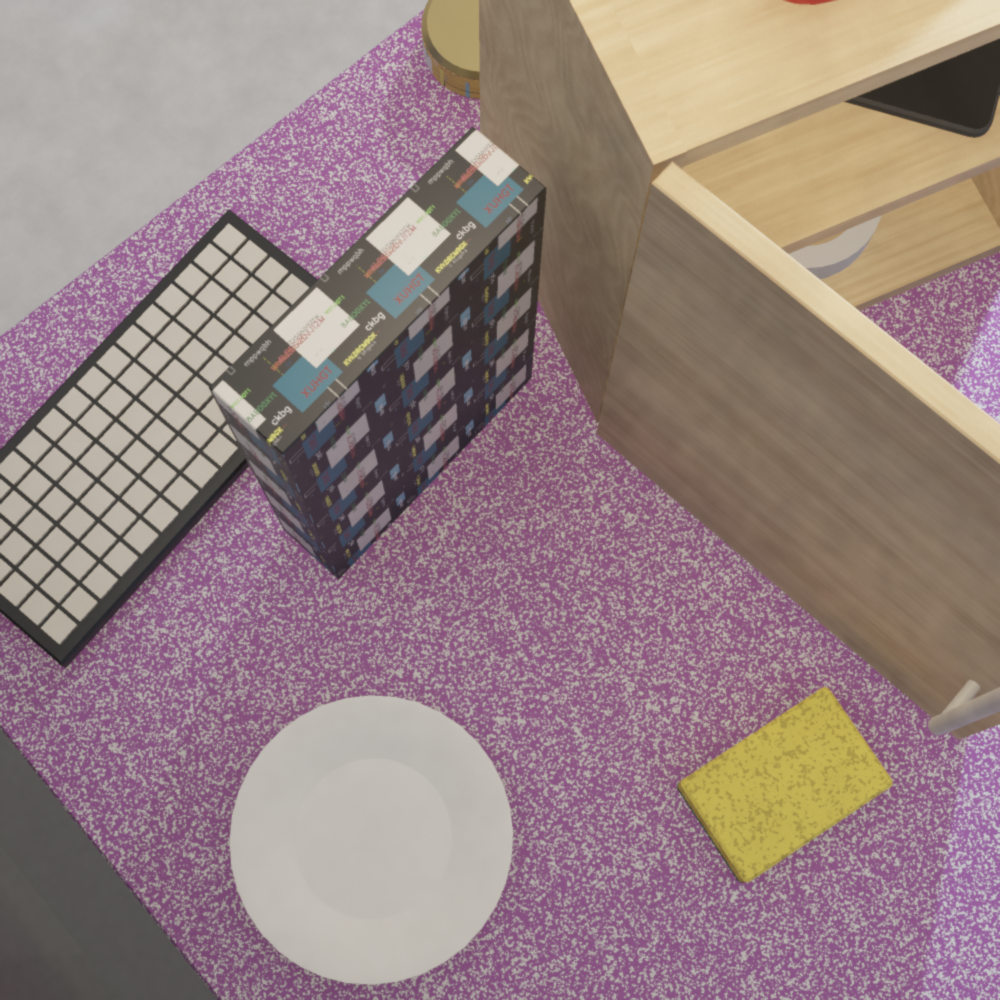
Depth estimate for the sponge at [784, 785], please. Estimated at 97.6 centimetres.
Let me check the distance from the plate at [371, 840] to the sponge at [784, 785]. Somewhere around 25.7 centimetres.
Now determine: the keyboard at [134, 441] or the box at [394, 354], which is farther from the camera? It would be the keyboard.
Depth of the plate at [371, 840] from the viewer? 98.7 centimetres from the camera.
